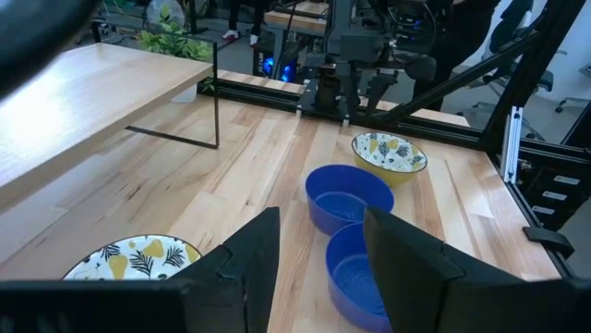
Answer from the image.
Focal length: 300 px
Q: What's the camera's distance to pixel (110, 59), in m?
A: 0.422 m
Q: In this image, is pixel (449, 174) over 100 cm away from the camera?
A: No
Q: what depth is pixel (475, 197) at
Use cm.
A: 51.1 cm
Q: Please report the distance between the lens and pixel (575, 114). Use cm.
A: 307.3 cm
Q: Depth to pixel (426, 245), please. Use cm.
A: 7.4 cm
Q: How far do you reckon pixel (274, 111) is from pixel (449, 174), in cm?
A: 39.3 cm
